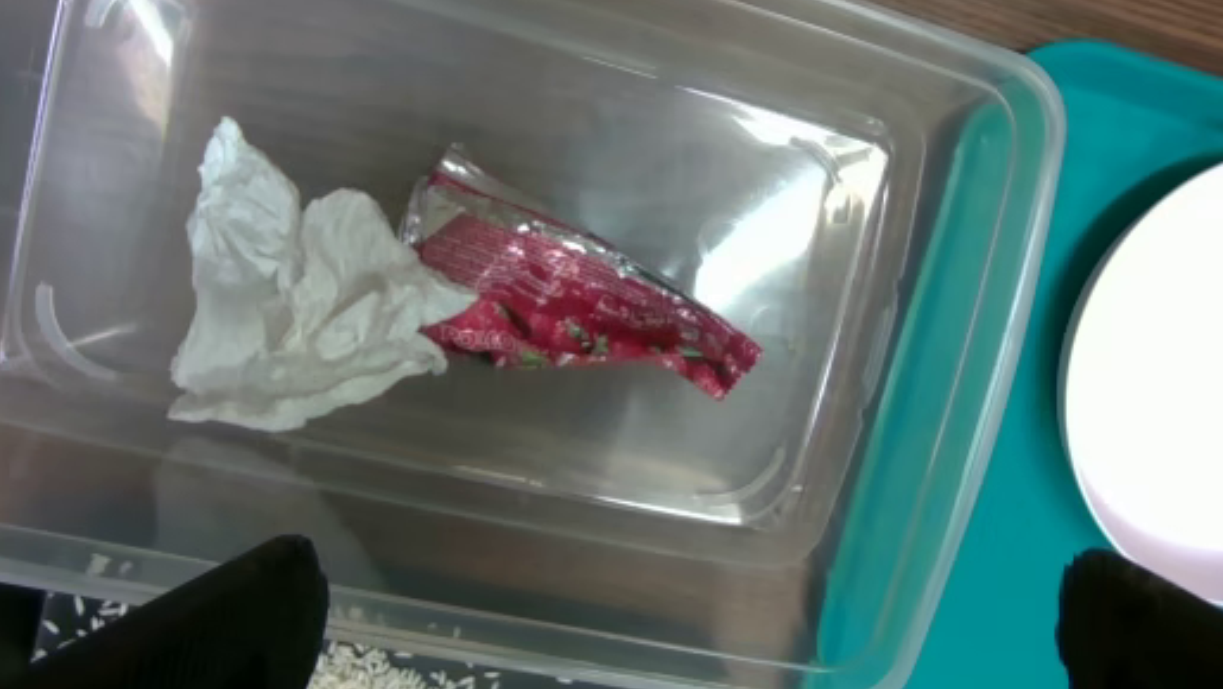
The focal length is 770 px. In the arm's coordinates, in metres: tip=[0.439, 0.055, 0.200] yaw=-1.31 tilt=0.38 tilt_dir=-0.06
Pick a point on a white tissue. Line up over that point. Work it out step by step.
White tissue: at (321, 295)
Going straight down, the gripper lands at: (629, 358)
Offset right in the image ≈ -0.095 m
Offset up in the image ≈ 0.022 m
Image right, in the arm's axes = (cos(yaw), sin(yaw)) = (cos(-1.31), sin(-1.31)) = (0.258, -0.966)
Image up, in the arm's axes = (-sin(yaw), cos(yaw)) = (0.966, 0.258)
Move = offset right × image right + offset up × image up = -0.095 × (0.258, -0.966) + 0.022 × (0.966, 0.258) = (-0.003, 0.097) m
Target = tip + move = (0.439, 0.055) + (-0.003, 0.097) = (0.436, 0.152) m
Length of the move = √((-0.003)² + 0.097²) = 0.097 m
Lined up already (within 0.02 m)? 0.097 ≥ 0.02, so no
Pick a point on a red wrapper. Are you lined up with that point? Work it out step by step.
Red wrapper: at (575, 307)
Going straight down, the gripper lands at: (629, 358)
Offset right in the image ≈ -0.018 m
Offset up in the image ≈ 0.018 m
Image right, in the arm's axes = (cos(yaw), sin(yaw)) = (cos(-1.31), sin(-1.31)) = (0.258, -0.966)
Image up, in the arm's axes = (-sin(yaw), cos(yaw)) = (0.966, 0.258)
Move = offset right × image right + offset up × image up = -0.018 × (0.258, -0.966) + 0.018 × (0.966, 0.258) = (0.013, 0.022) m
Target = tip + move = (0.439, 0.055) + (0.013, 0.022) = (0.452, 0.077) m
Length of the move = √(0.013² + 0.022²) = 0.026 m
Lined up (within 0.02 m)? 0.026 ≥ 0.02, so no
